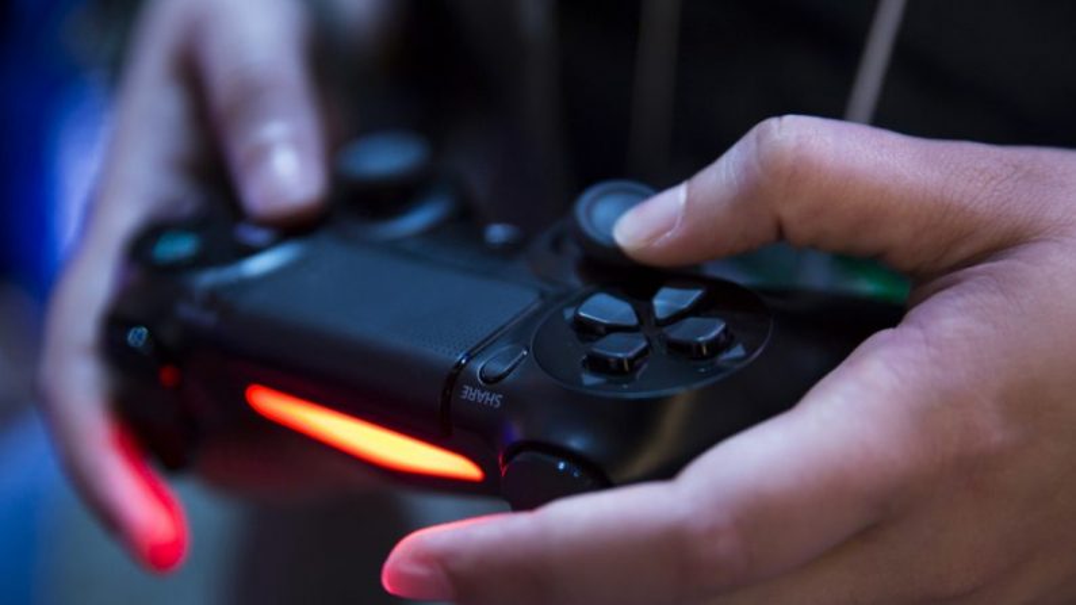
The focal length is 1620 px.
Comparing the video game controller @ 458,339 with the spot at 108,404, the nearer to the camera is the video game controller @ 458,339.
The z-distance from the camera to the spot at 546,187 is 40.9 cm.
In this photo, of the spot at 726,11 and the orange glowing light @ 360,436, the one closer to the camera is the orange glowing light @ 360,436.
In camera coordinates, the spot at 194,165 has a depth of 38.9 cm.
